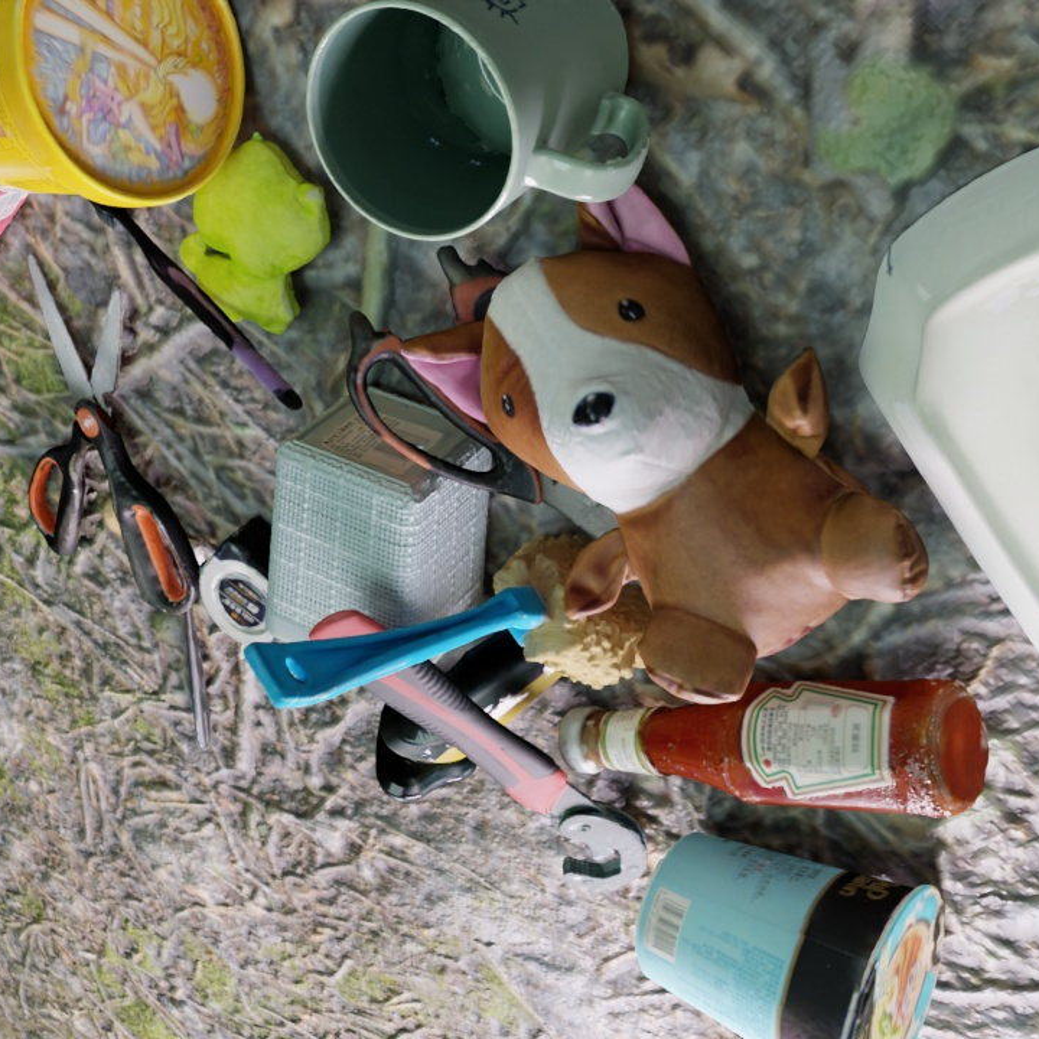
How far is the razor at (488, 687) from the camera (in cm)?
70.6
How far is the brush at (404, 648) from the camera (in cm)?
54.8
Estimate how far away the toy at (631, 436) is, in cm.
52.0
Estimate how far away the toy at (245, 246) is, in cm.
63.4
